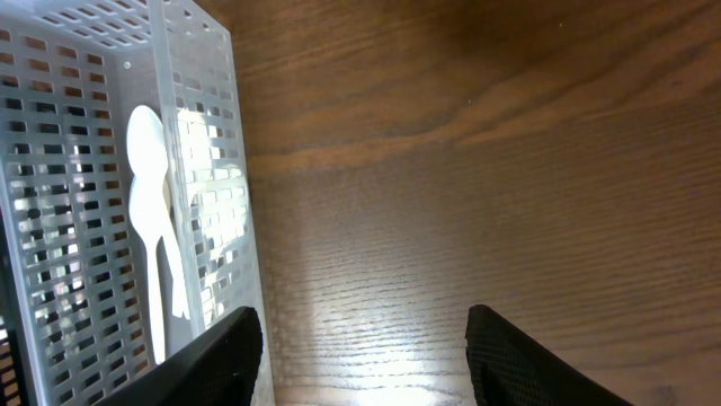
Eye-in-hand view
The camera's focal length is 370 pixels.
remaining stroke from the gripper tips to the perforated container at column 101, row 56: 23.1 centimeters.
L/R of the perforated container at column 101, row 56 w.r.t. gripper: Left.
